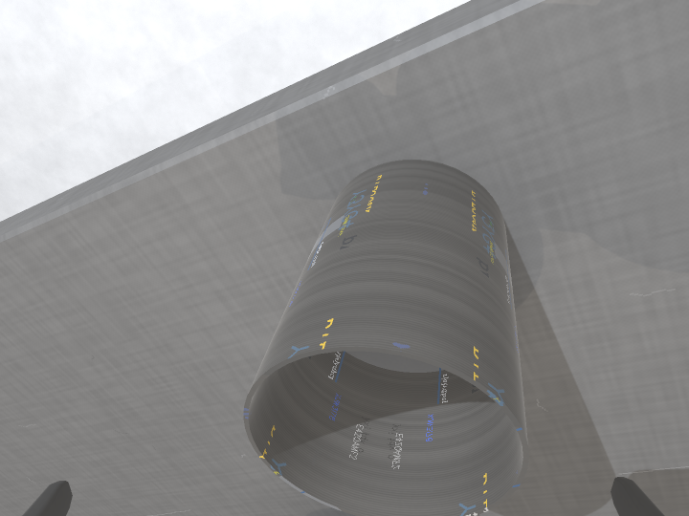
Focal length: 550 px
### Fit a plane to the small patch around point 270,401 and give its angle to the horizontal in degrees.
89 degrees

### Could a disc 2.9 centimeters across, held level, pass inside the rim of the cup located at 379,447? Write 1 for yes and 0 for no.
1

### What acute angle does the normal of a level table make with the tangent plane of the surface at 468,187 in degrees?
2 degrees

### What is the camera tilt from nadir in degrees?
39 degrees

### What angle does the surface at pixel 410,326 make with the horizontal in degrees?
89 degrees

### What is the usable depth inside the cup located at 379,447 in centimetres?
7.2 centimeters

